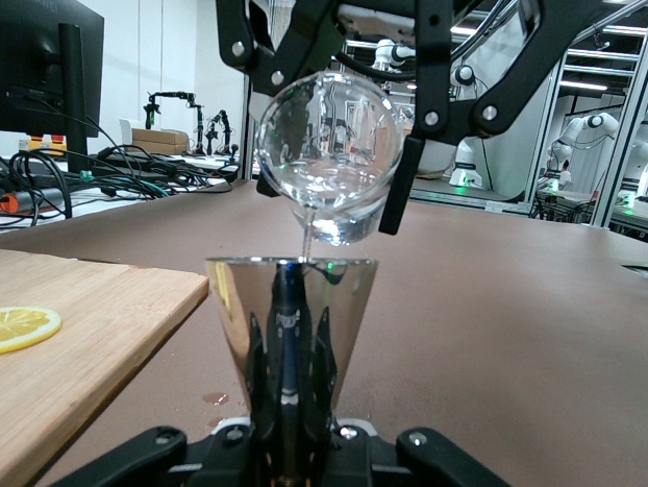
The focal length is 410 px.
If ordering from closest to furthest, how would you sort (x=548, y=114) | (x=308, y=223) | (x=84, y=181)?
(x=308, y=223), (x=84, y=181), (x=548, y=114)

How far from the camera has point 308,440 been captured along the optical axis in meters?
0.103

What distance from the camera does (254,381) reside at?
0.102m

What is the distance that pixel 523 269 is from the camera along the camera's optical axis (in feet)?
2.067

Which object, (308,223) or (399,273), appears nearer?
(308,223)

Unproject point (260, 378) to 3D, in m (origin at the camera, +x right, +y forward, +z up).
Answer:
(-0.016, 0.101, -0.034)

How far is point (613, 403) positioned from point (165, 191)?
0.917 metres

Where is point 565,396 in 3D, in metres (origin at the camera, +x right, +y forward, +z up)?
(0.169, 0.278, -0.107)

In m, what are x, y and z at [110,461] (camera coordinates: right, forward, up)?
(-0.055, 0.102, -0.056)

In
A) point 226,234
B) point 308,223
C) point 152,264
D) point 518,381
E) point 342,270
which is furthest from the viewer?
point 226,234

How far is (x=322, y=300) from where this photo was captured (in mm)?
99

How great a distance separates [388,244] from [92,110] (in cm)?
89.2

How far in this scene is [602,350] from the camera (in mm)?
362

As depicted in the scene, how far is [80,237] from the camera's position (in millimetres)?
512

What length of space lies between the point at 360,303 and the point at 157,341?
0.213 metres

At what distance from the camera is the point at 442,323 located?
381 mm

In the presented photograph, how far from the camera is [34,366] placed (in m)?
0.214

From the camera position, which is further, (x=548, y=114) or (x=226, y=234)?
(x=548, y=114)

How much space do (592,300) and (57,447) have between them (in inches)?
22.22

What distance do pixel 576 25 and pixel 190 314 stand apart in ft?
1.017

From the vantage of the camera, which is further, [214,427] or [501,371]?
[501,371]

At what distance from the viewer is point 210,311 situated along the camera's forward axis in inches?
13.58

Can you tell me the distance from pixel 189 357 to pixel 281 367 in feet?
0.644
